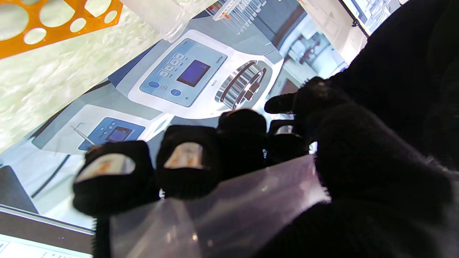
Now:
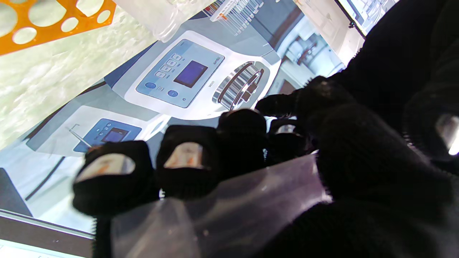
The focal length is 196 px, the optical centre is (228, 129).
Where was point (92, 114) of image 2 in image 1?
[96, 113]
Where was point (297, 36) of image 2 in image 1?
[300, 35]
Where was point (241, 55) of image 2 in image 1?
[243, 54]
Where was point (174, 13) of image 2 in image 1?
[181, 13]
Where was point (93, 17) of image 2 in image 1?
[100, 17]
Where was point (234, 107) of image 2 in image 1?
[237, 106]
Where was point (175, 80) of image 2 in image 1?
[178, 79]
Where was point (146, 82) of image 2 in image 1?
[150, 81]
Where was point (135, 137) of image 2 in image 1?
[138, 136]
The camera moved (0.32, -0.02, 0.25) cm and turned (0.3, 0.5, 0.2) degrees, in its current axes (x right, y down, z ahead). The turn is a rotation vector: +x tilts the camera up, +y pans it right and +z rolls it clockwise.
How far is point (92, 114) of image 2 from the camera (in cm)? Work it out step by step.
Match in image 1: (96, 113)
Lens distortion: small
Without the rotation = (96, 113) rotated by (-0.3, -0.5, -0.2) degrees = (94, 114)
Parallax in x = 94 - 92 = 2 px, too small to triangulate
Estimated depth ≈ 51.1 cm
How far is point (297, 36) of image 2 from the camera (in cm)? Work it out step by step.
Match in image 1: (300, 35)
Lens distortion: small
Without the rotation = (300, 35) rotated by (-0.3, -0.5, -0.2) degrees = (298, 36)
Parallax in x = 298 - 297 = 1 px, too small to triangulate
Estimated depth ≈ 115.4 cm
